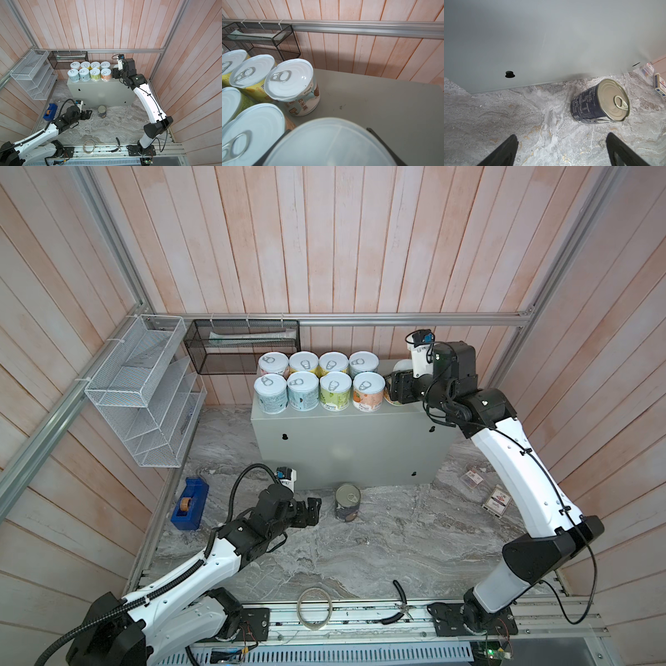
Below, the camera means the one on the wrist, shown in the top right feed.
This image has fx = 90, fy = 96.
**how far away is the taller dark navy can near (599, 100) from the camera in this shot
A rough figure will do. Say it as you would aloud.**
one hundred fifty-five millimetres

**Lateral offset, tool tip to the taller dark navy can near (599, 100)? A rough figure will do. Say it as you would aloud.**
right by sixty-five millimetres

